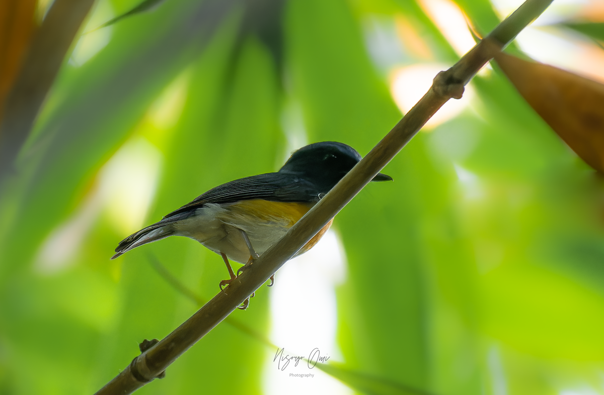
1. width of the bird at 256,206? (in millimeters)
48
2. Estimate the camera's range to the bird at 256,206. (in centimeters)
26.8
